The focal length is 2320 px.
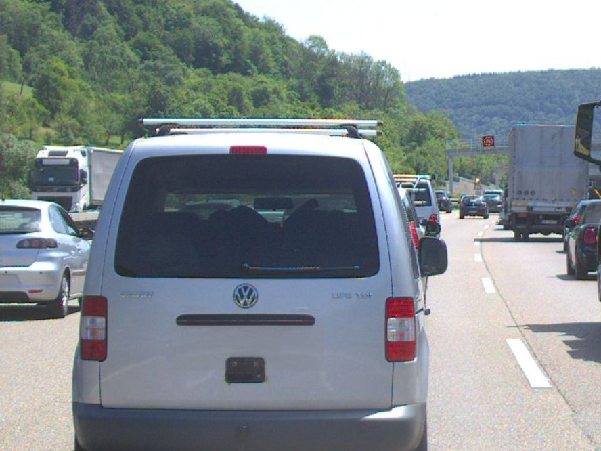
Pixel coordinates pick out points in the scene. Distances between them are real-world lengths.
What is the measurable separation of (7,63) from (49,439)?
28281 mm

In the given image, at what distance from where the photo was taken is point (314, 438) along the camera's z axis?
34.6 ft

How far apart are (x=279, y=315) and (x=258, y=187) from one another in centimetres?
223

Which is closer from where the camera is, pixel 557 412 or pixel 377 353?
pixel 377 353

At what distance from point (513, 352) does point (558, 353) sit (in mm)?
450

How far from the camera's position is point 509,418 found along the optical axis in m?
15.6

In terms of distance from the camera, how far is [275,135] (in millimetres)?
12347

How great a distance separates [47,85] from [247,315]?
1254 inches

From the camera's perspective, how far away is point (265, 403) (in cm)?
1057

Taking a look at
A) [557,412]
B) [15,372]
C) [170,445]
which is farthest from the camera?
[15,372]

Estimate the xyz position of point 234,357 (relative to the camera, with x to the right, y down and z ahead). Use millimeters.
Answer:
(-304, 603, 10691)

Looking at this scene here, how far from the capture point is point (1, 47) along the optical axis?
42.1 m

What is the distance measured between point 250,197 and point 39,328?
51.6 feet

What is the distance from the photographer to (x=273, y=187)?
501 inches

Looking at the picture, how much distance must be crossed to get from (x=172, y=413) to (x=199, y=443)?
0.67 ft

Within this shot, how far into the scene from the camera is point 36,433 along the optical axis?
48.6 ft

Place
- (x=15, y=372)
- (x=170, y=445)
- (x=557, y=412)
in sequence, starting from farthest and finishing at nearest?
(x=15, y=372)
(x=557, y=412)
(x=170, y=445)

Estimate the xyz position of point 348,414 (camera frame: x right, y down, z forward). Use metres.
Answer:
(0.22, 0.86, 10.58)

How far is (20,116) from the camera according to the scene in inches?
1651

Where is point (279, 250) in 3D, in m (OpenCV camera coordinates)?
(-0.10, 0.12, 10.79)

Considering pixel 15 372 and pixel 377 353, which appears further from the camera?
pixel 15 372

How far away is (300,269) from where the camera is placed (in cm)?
1064
